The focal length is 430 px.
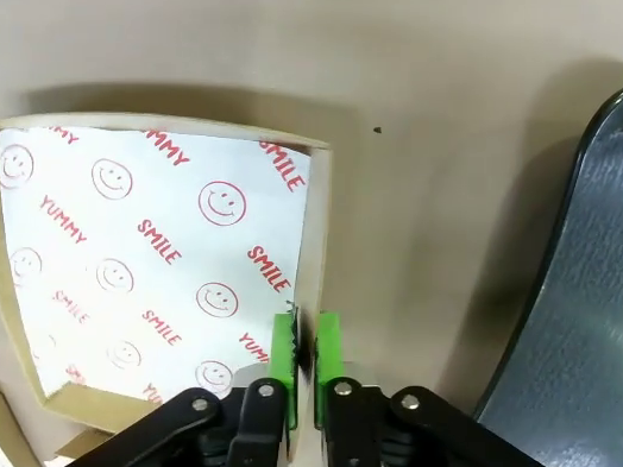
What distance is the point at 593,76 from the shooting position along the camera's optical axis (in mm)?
124

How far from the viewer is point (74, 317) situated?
17.6 centimetres

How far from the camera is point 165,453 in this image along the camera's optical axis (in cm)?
8.6

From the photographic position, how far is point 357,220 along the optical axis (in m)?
0.155

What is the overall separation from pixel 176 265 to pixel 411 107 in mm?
105

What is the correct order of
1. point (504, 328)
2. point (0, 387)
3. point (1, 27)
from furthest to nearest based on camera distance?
point (0, 387) > point (504, 328) > point (1, 27)

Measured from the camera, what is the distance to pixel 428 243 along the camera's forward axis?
0.157 metres

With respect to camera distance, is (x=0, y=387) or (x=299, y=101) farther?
(x=0, y=387)

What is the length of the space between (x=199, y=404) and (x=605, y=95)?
0.545 ft

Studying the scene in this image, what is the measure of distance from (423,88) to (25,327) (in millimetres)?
209

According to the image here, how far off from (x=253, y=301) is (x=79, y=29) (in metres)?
0.124

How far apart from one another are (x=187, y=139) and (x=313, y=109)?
0.145 feet

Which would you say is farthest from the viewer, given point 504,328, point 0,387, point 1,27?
point 0,387

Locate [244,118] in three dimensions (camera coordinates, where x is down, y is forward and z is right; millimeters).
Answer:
(-39, 141, -23)

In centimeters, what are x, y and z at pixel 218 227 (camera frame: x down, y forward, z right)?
(-0.2, 15.5, -3.4)

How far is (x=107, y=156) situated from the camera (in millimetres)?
145

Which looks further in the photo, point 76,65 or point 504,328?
point 504,328

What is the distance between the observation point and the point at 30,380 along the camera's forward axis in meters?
0.185

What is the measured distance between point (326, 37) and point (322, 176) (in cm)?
4.5

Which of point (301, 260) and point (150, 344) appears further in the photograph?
point (150, 344)

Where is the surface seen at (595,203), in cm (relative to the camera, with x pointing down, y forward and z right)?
(-1.1, 14.0, 10.8)

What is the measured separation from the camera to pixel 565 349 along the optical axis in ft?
0.556

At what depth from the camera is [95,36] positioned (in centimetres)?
13.0
